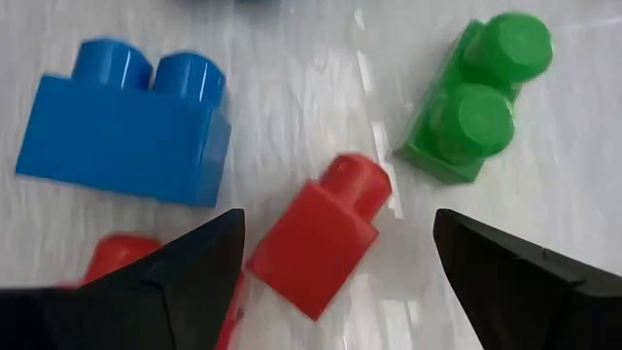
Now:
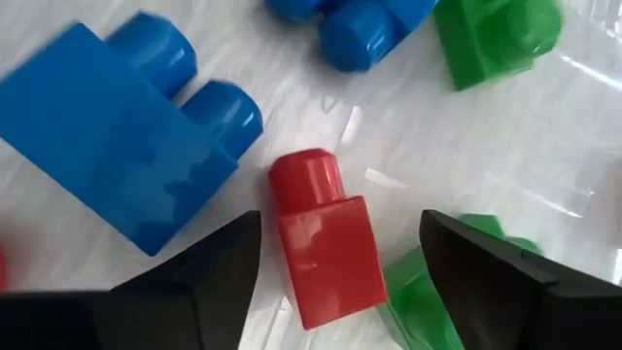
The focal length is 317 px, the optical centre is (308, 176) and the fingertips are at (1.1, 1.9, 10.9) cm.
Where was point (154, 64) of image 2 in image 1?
[114, 73]
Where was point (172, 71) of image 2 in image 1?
[131, 70]
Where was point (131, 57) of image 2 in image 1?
[97, 77]
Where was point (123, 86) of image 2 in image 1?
[103, 100]
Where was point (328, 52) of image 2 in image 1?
out of view
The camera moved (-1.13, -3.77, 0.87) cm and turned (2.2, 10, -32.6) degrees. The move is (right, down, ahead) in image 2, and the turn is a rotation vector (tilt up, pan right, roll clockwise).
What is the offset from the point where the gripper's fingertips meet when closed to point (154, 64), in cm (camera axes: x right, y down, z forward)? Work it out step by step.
Same point in image 1: (114, 73)
Lens distortion: small
Corrected for the turn = (114, 73) rotated by (-2.2, -10, 32.6) degrees = (132, -37)
Parallax in y = -37 - 64 = -101 px
Pixels from centre = -37 - 176 = -213 px
Depth = (focal length * move down - pixels from centre * move ahead) / parallax = (317 * (-3.77) - (-213) * 0.87) / (-101) = (-1195.09 - (-185.31)) / (-101) = -1009.78 / (-101) = 10.0 cm
Right of the camera = (x - centre x) * depth / focal length = (154 - 308) * 10.0 / 317 = -4.9 cm
Down from the camera = (y - centre y) * depth / focal length = (64 - 176) * 10.0 / 317 = -3.5 cm
Offset = (right, down, depth) - fingertips = (-4.9, -3.5, 10.0) - (1.1, 1.9, 10.9) = (-6.0, -5.4, -0.9) cm
Between the fingers? no
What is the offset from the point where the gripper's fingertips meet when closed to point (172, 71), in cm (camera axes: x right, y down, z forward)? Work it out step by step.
Same point in image 1: (131, 70)
Lens distortion: small
Corrected for the turn = (131, 70) rotated by (-2.2, -10, 32.6) degrees = (151, -27)
Parallax in y = -27 - 71 = -98 px
Pixels from centre = -27 - 176 = -203 px
Depth = (focal length * move down - pixels from centre * move ahead) / parallax = (317 * (-3.77) - (-203) * 0.87) / (-98) = (-1195.09 - (-176.61)) / (-98) = -1018.48 / (-98) = 10.4 cm
Right of the camera = (x - centre x) * depth / focal length = (172 - 308) * 10.4 / 317 = -4.5 cm
Down from the camera = (y - centre y) * depth / focal length = (71 - 176) * 10.4 / 317 = -3.4 cm
Offset = (right, down, depth) - fingertips = (-4.5, -3.4, 10.4) - (1.1, 1.9, 10.9) = (-5.6, -5.3, -0.5) cm
Between the fingers? no
